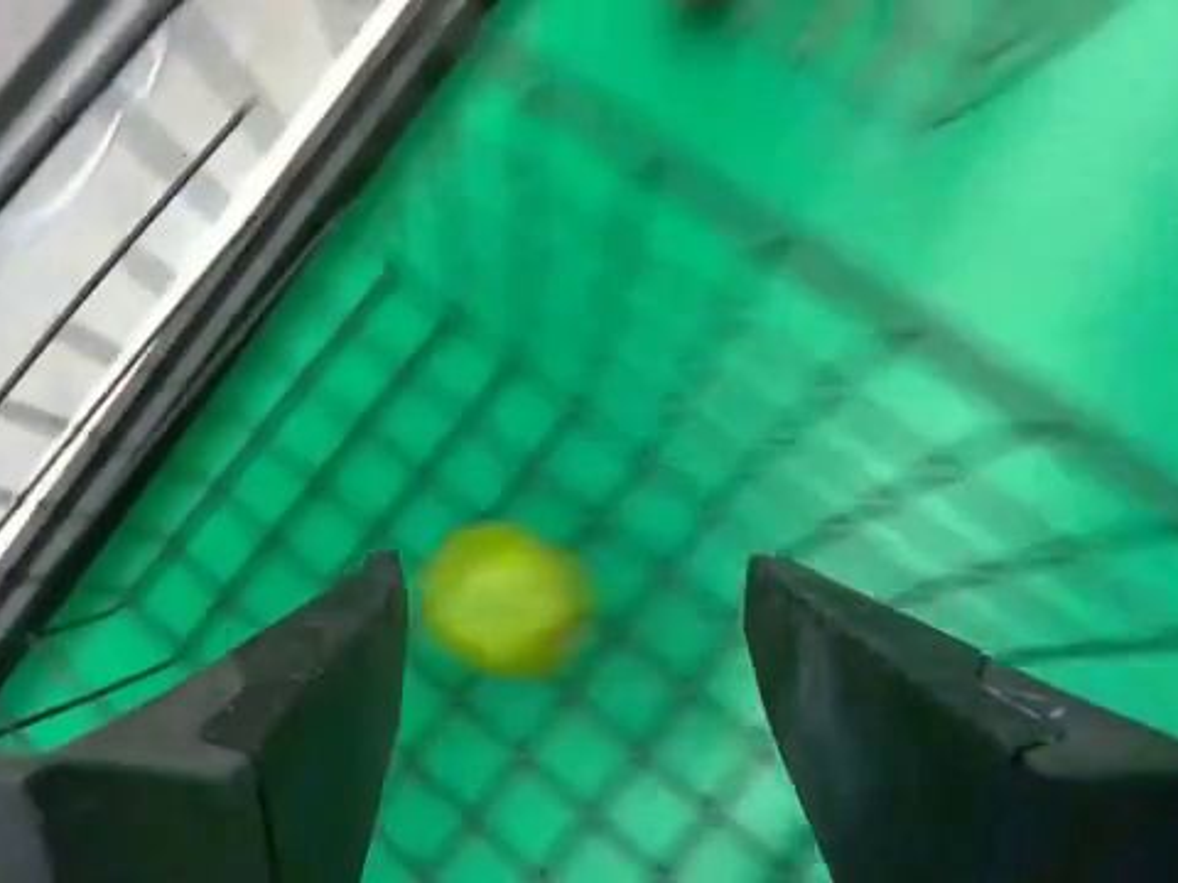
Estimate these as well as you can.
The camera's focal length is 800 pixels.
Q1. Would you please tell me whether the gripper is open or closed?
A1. The gripper is open.

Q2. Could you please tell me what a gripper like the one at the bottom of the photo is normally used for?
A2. Grasping and holding objects

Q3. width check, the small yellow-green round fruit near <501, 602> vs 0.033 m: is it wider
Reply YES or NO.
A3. YES.

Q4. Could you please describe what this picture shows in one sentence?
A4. Two dark gripper fingers reach toward a blurry, round yellow-green object lying on a dark wire mesh over a bright green surface, with a metallic edge at the upper left.

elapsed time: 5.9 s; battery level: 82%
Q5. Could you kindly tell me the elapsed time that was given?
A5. The elapsed time is 5.9 s.

